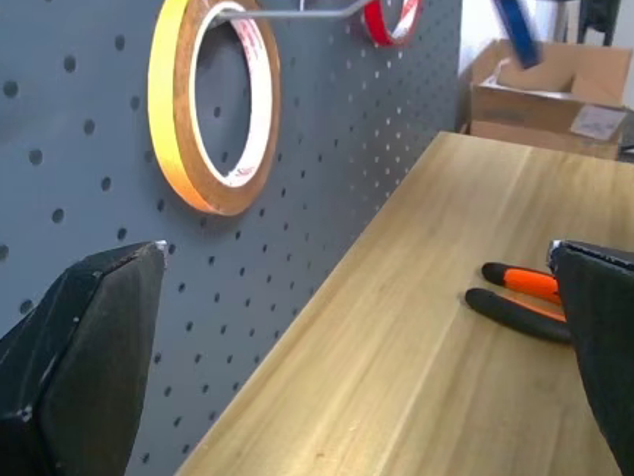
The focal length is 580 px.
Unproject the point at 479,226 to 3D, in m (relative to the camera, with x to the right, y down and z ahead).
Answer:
(0.140, -0.010, 0.501)

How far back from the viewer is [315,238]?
1.387ft

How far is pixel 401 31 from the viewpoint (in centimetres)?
45.3

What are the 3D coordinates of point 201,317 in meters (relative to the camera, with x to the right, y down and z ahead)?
(-0.062, 0.043, 0.314)

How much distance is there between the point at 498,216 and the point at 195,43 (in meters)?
0.35

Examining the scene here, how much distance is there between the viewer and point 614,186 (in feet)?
1.78

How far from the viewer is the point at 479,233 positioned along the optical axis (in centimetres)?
49.2

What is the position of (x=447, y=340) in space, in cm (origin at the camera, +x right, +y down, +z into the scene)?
(8.8, 7.0, 39.6)

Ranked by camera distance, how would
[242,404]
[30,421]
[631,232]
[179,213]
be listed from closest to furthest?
[30,421]
[179,213]
[242,404]
[631,232]

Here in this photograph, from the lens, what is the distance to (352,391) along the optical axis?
364mm

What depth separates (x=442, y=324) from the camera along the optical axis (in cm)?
40.7

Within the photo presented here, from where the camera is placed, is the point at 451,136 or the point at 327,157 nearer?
the point at 327,157

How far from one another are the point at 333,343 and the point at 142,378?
30.9 cm

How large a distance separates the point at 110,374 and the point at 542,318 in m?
0.36

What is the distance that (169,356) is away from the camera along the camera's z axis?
0.972 ft

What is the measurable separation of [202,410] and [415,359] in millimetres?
140

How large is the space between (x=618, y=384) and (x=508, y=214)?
0.45m

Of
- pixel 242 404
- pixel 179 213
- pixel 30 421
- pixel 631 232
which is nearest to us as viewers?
pixel 30 421

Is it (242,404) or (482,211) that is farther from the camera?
(482,211)

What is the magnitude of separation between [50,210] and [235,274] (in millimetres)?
136

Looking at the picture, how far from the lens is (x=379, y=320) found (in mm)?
412

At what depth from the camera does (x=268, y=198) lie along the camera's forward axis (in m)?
0.35

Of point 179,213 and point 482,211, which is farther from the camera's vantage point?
point 482,211
